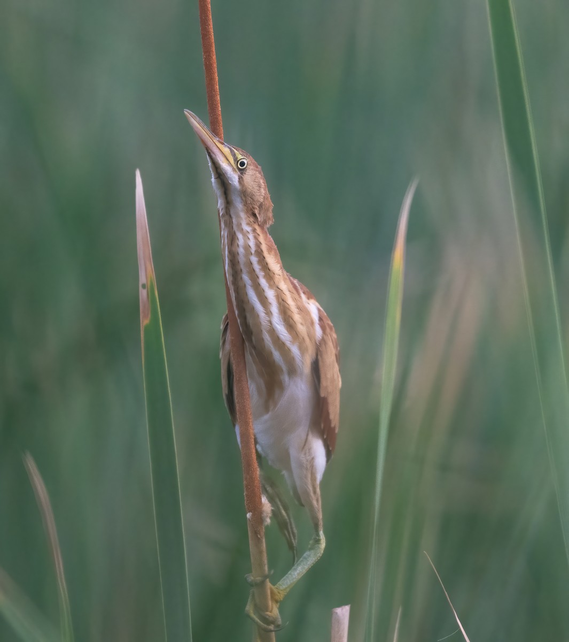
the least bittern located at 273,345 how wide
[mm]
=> 59mm.
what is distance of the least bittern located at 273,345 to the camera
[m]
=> 0.533m.
